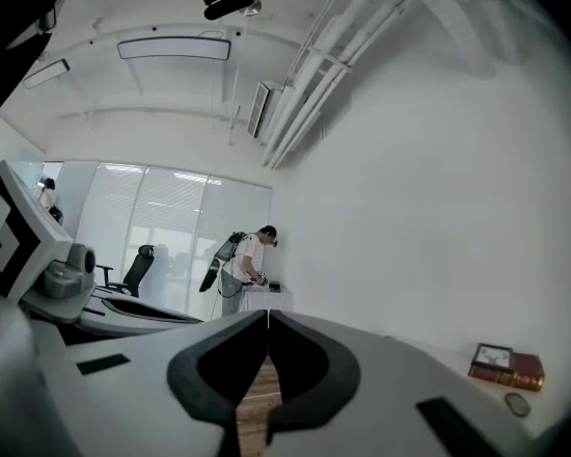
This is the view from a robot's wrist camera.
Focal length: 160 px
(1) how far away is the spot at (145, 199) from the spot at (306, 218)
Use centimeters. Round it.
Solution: 245
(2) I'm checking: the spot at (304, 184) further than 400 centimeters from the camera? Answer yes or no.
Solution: no
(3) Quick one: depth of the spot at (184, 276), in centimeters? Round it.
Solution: 195
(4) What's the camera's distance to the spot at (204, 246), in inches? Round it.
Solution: 84
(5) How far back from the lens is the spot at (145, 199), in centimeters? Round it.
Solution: 189
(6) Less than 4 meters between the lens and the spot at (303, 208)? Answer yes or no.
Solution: yes
